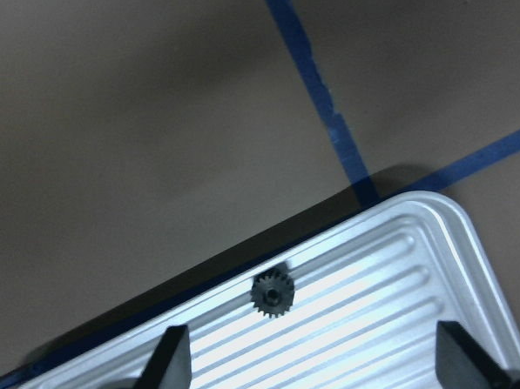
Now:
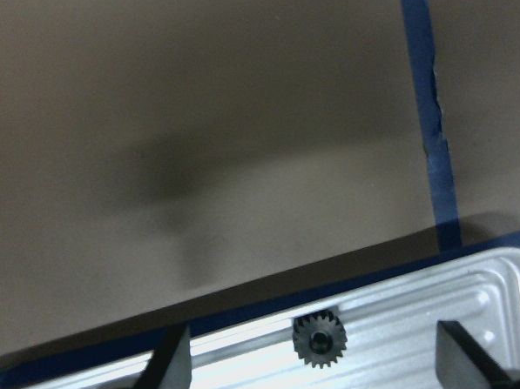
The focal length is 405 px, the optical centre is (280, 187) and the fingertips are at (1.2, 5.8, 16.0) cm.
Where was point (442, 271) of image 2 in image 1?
[364, 219]
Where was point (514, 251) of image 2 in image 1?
[421, 193]
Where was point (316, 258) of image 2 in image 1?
[257, 230]
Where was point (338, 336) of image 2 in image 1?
[287, 289]
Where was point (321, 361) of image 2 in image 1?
[276, 312]
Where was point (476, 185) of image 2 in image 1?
[377, 145]
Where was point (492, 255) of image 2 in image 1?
[403, 199]
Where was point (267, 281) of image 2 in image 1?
[221, 257]
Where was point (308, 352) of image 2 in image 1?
[264, 305]
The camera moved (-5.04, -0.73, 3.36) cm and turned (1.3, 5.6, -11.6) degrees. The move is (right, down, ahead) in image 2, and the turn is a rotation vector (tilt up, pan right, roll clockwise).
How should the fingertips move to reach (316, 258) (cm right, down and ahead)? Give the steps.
Same point in image 1: (257, 230)
Lens distortion: small
With the camera's turn undone = (257, 230) rotated by (-1.3, -5.6, 11.6) degrees = (208, 230)
Disparity in x = 208 - 316 = -108 px
Pixels from centre = 208 - 280 = -72 px
Depth = (focal length * move right - pixels from centre * move ahead) / disparity = (405 * (-5.04) - (-72) * 3.36) / (-108) = (-2041.2 - (-241.92)) / (-108) = -1799.28 / (-108) = 16.7 cm
Right of the camera = (x - centre x) * depth / focal length = (316 - 280) * 16.7 / 405 = 1.5 cm
Down from the camera = (y - centre y) * depth / focal length = (258 - 187) * 16.7 / 405 = 2.9 cm
Offset = (right, down, depth) - fingertips = (1.5, 2.9, 16.7) - (1.2, 5.8, 16.0) = (0.3, -2.9, 0.7) cm
Is that point where the fingertips would close? no
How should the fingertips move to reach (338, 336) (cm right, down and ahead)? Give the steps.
Same point in image 1: (287, 289)
Lens distortion: small
With the camera's turn undone = (287, 289) rotated by (-1.3, -5.6, 11.6) degrees = (226, 295)
Disparity in x = 226 - 338 = -112 px
Pixels from centre = 226 - 280 = -54 px
Depth = (focal length * move right - pixels from centre * move ahead) / disparity = (405 * (-5.04) - (-54) * 3.36) / (-112) = (-2041.2 - (-181.44)) / (-112) = -1859.76 / (-112) = 16.6 cm
Right of the camera = (x - centre x) * depth / focal length = (338 - 280) * 16.6 / 405 = 2.4 cm
Down from the camera = (y - centre y) * depth / focal length = (336 - 187) * 16.6 / 405 = 6.1 cm
Offset = (right, down, depth) - fingertips = (2.4, 6.1, 16.6) - (1.2, 5.8, 16.0) = (1.2, 0.3, 0.6) cm
Is that point where the fingertips would close? maybe
